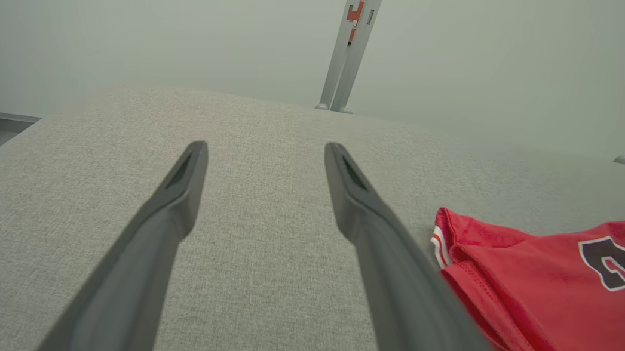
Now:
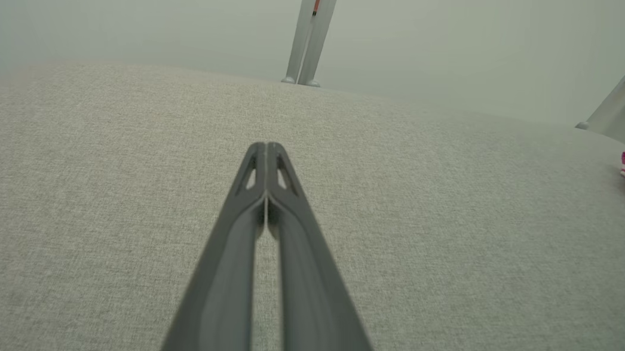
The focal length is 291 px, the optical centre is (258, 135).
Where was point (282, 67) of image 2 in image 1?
[316, 95]
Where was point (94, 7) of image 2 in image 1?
[150, 37]
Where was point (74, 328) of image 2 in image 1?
[177, 298]
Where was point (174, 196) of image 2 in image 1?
[243, 202]
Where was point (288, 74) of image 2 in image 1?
[321, 101]
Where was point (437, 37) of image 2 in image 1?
[468, 70]
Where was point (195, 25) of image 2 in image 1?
[238, 55]
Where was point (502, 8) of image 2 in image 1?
[533, 43]
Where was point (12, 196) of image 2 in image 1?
[115, 195]
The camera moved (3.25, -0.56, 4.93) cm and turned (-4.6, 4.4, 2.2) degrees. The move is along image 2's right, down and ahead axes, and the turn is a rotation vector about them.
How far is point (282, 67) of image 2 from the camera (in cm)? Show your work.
Match in image 1: (316, 95)
Lens distortion: small
Without the rotation = (316, 95) rotated by (4.6, -4.4, -2.2) degrees = (292, 70)
Shift in x = 292 - 282 = 10 px
Pixels from centre = 292 - 258 = 34 px
Depth = (focal length · move right - pixels from centre · move ahead) / shift = (291 · 3.25 - 34 · 4.93) / 10 = (945.75 - 167.62) / 10 = 778.13 / 10 = 77.8 cm
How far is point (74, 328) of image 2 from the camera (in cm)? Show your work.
Match in image 1: (177, 298)
Lens distortion: too large to triangulate
Estimated depth ≈ 15.0 cm
